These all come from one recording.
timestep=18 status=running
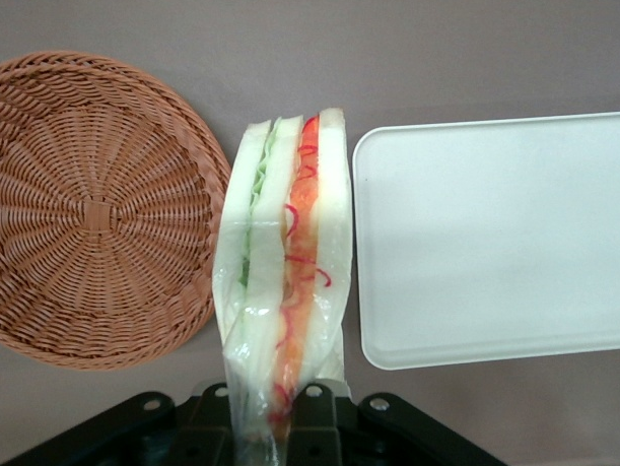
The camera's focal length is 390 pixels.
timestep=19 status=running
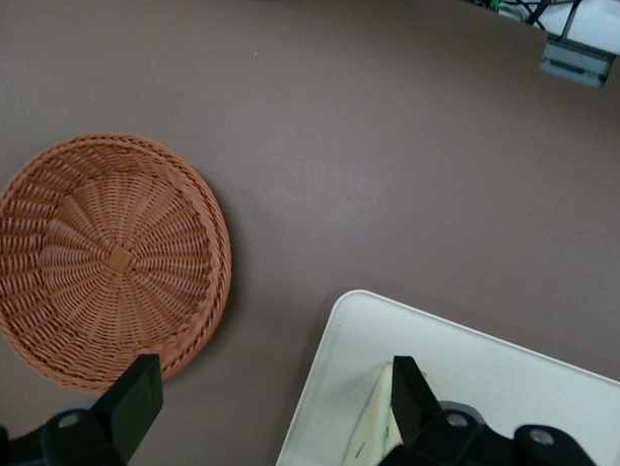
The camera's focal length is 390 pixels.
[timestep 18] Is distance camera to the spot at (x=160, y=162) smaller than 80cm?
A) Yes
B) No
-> A) Yes
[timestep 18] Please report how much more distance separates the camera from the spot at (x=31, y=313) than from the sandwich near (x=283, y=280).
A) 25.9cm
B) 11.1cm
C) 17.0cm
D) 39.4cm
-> A) 25.9cm
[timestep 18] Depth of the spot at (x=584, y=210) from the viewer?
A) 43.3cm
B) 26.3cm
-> A) 43.3cm
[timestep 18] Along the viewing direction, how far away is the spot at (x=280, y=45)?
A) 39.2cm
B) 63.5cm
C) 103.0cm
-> A) 39.2cm
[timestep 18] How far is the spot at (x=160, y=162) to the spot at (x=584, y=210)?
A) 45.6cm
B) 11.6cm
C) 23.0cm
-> A) 45.6cm
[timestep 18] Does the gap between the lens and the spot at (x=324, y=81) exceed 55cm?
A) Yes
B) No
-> B) No
